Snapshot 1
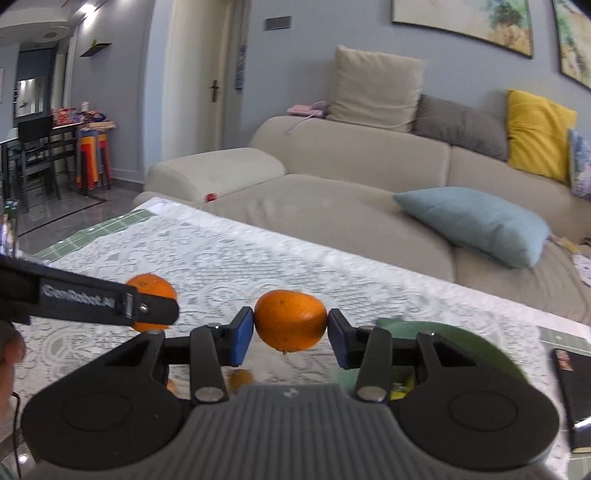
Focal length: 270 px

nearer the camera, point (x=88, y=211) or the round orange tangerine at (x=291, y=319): the round orange tangerine at (x=291, y=319)
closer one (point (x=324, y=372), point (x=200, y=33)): point (x=324, y=372)
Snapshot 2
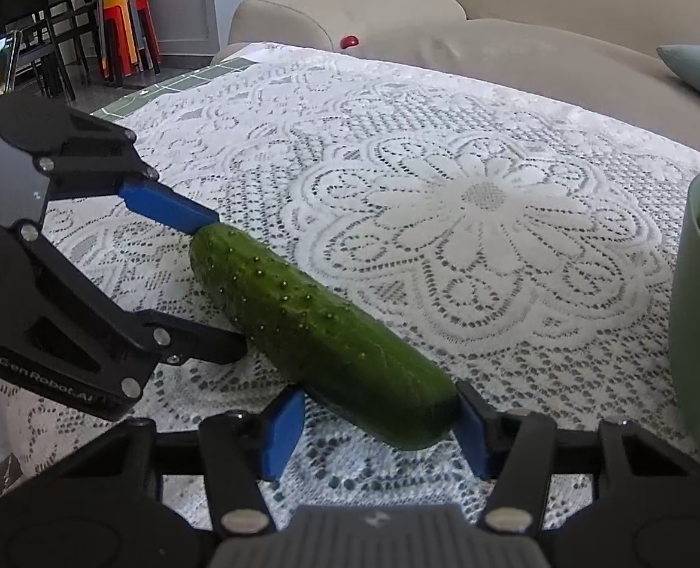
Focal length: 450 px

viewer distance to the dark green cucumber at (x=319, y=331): 0.138 meters
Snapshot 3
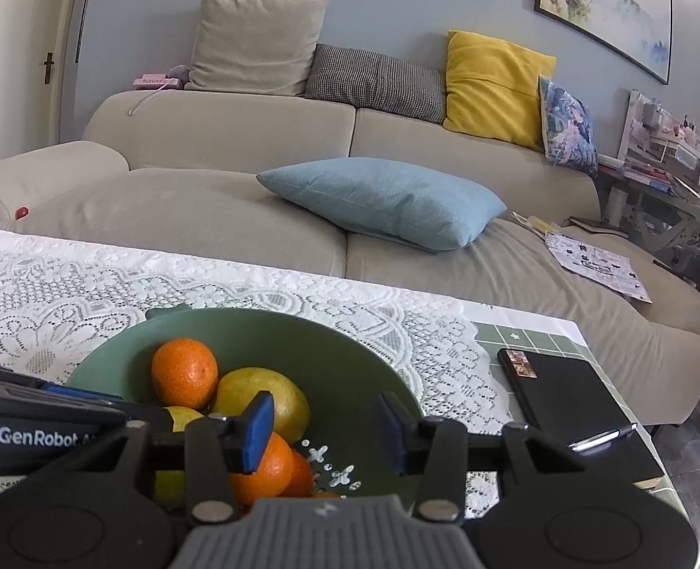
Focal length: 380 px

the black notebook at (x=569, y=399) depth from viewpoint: 0.347 meters
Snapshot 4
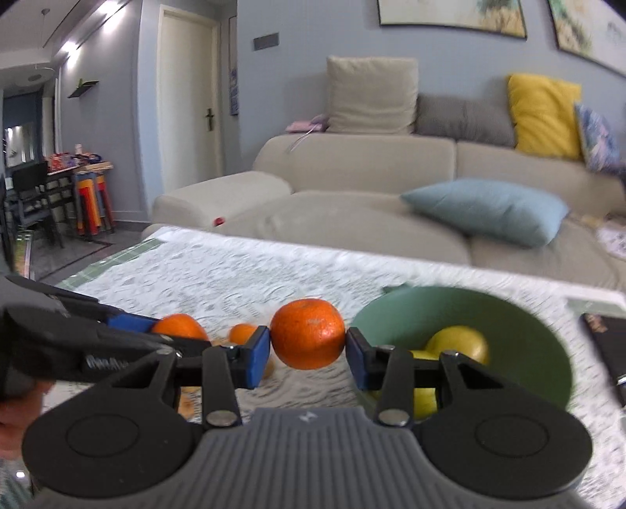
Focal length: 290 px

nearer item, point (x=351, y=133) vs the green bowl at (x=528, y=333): the green bowl at (x=528, y=333)
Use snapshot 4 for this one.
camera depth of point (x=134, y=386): 0.070 meters
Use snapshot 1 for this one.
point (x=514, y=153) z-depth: 0.896 meters
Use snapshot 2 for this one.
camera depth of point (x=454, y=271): 0.236 meters
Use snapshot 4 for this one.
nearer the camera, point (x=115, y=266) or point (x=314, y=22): point (x=115, y=266)
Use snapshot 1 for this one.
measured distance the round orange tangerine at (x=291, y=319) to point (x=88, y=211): 2.413 meters
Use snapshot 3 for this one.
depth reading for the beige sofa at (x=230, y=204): 0.735 meters
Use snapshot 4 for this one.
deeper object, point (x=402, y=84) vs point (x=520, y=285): point (x=402, y=84)
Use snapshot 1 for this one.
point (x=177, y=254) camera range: 0.491 meters
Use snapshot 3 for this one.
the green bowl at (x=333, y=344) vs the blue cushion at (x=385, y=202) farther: the blue cushion
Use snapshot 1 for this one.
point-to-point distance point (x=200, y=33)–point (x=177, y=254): 2.778 meters
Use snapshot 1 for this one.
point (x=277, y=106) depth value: 1.470 meters
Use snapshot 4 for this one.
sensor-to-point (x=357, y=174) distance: 1.252 meters
